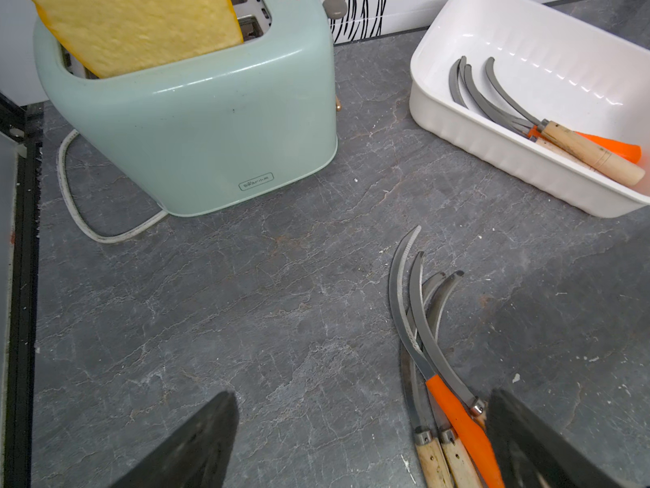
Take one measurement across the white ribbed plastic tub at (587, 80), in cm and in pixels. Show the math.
True size: about 24.9 cm
Edges: (523, 180), (591, 25)
Size in the image = sqrt((591 - 523)^2 + (180 - 25)^2) = 169 px
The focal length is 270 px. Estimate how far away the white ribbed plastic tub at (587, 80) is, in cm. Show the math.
Depth = focal length * true size / size in the image = 270 * 24.9 / 169 = 39.8 cm
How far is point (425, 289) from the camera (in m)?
0.325
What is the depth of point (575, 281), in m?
0.343
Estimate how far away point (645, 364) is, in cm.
31.6
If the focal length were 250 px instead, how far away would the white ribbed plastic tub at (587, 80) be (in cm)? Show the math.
Depth = focal length * true size / size in the image = 250 * 24.9 / 169 = 36.8 cm
